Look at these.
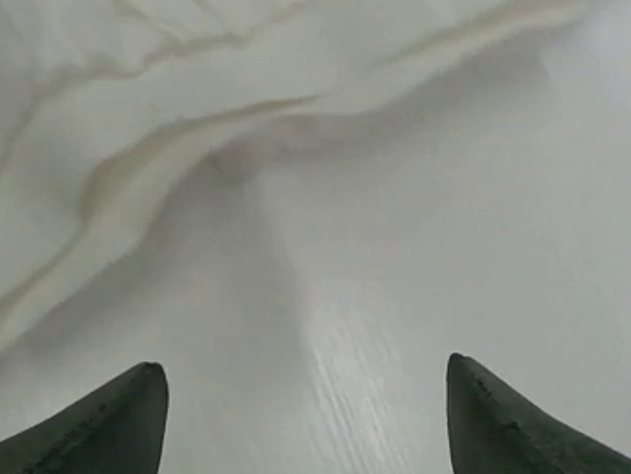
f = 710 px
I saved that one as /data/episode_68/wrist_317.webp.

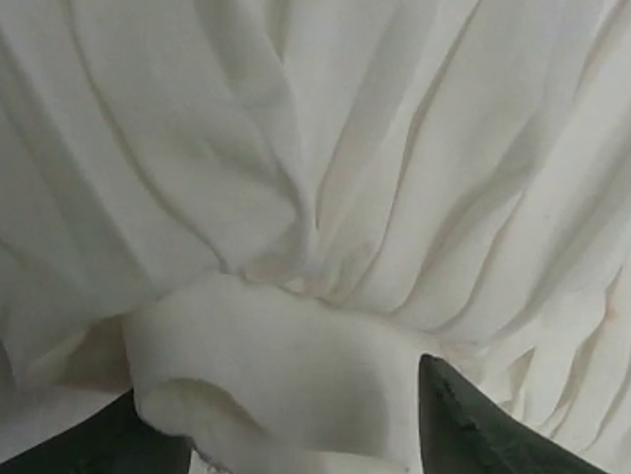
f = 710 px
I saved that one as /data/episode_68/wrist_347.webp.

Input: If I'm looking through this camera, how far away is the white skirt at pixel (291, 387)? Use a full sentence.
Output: Seen from the camera, the white skirt at pixel (291, 387) lies at a depth of 0.142 metres.
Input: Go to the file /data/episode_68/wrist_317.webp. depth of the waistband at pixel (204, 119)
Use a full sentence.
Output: The waistband at pixel (204, 119) sits 0.275 metres from the camera.
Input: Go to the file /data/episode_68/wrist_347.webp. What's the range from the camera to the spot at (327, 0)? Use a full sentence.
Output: The spot at (327, 0) has a depth from the camera of 0.134 metres.
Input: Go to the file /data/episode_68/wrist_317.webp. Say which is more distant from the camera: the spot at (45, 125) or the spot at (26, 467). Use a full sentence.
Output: Of the two, the spot at (45, 125) and the spot at (26, 467), the farther is the spot at (45, 125).
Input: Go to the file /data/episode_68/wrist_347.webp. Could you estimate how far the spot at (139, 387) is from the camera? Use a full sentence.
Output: From the lens, the spot at (139, 387) is about 0.123 metres away.
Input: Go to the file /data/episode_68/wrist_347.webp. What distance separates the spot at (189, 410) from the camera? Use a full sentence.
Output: The image puts the spot at (189, 410) at a depth of 0.137 metres.
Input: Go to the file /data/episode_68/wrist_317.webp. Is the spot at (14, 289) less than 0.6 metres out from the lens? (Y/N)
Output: Y
